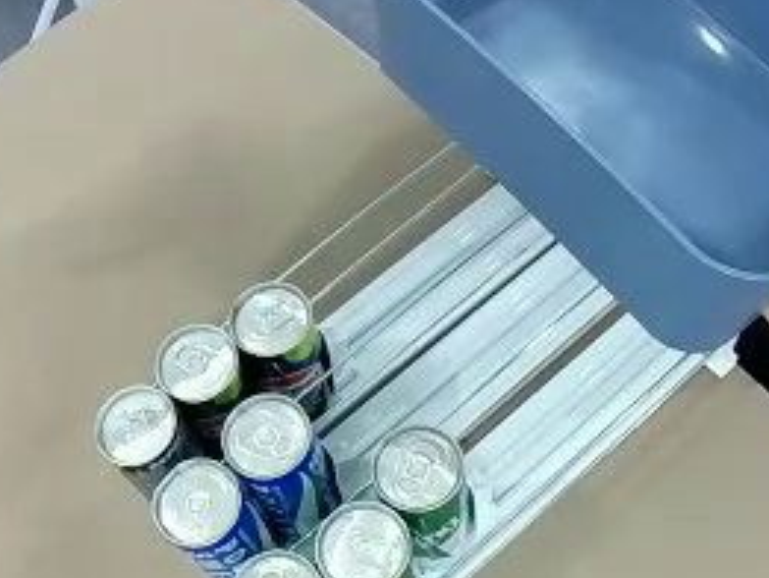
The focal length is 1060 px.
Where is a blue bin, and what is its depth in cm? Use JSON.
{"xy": [640, 54], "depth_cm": 57.5}
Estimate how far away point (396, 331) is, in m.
0.762
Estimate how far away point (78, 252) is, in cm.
81.9
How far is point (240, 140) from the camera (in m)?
0.846
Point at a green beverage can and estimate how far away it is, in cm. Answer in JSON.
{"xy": [422, 488], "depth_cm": 57.8}
